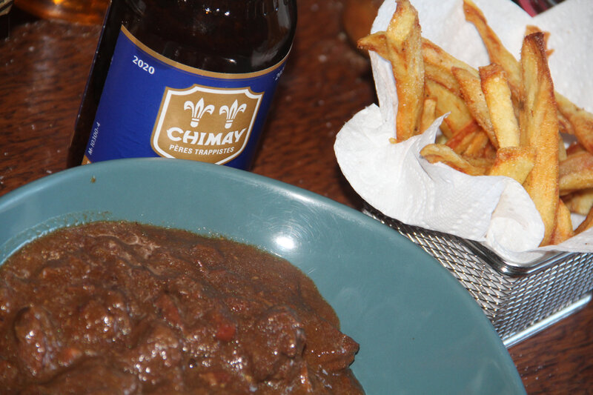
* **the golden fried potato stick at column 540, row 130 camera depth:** 37.6 centimetres
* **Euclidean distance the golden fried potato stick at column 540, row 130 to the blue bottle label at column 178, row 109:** 13.9 centimetres
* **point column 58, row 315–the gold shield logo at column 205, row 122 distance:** 9.5 centimetres
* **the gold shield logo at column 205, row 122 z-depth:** 36.7 centimetres
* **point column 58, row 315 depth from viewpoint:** 31.2 centimetres
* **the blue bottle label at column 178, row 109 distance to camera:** 36.2 centimetres
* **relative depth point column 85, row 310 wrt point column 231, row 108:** -5.5 centimetres
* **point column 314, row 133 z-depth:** 47.2 centimetres
